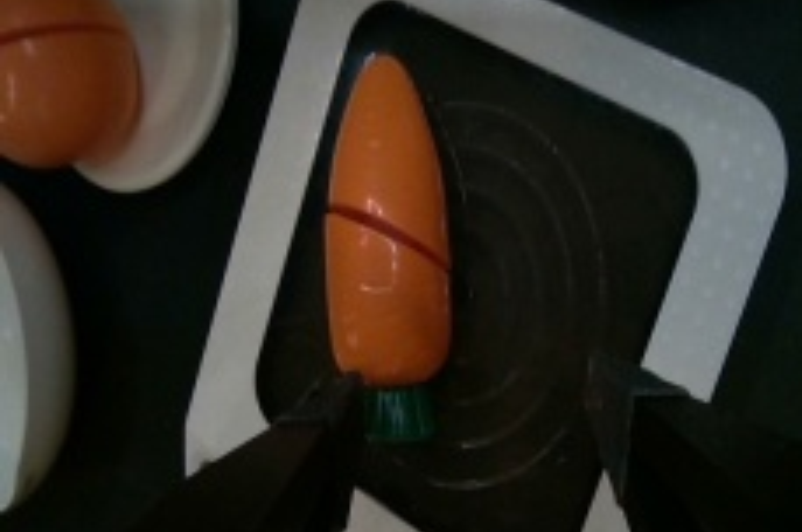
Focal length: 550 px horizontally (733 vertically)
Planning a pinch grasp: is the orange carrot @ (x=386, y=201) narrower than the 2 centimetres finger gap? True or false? false
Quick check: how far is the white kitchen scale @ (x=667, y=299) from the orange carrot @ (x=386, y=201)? 8.5 centimetres
